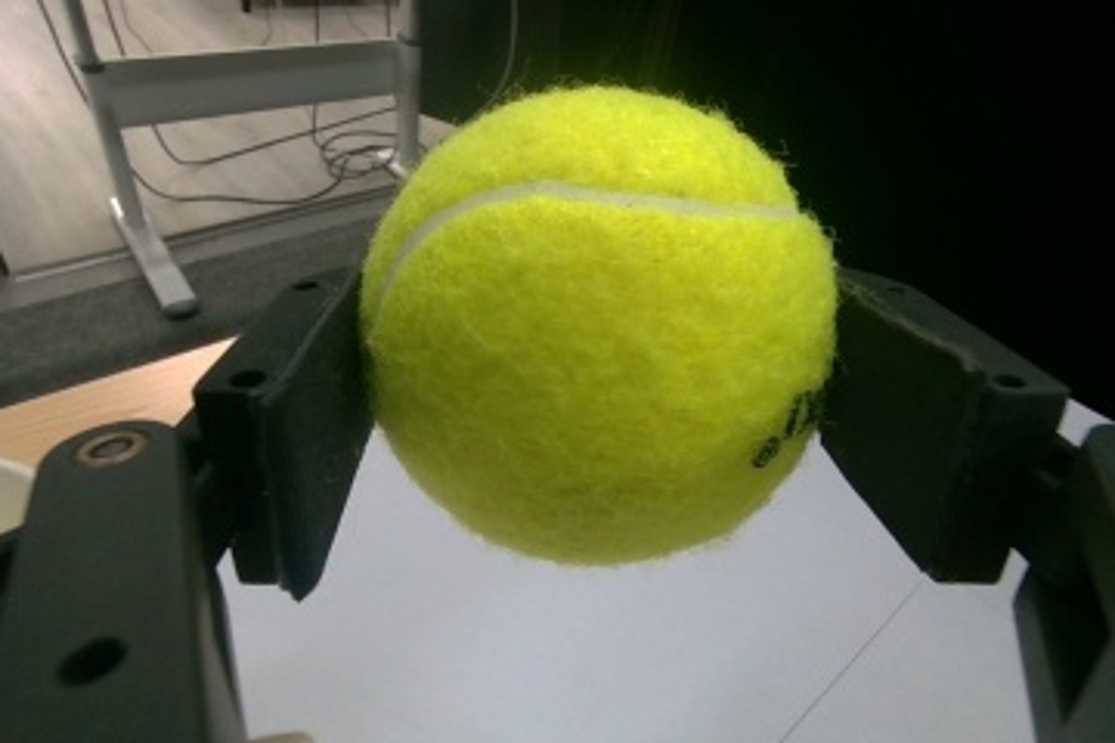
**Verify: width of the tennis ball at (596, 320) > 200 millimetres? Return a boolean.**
False

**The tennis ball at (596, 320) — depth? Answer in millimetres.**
81 millimetres

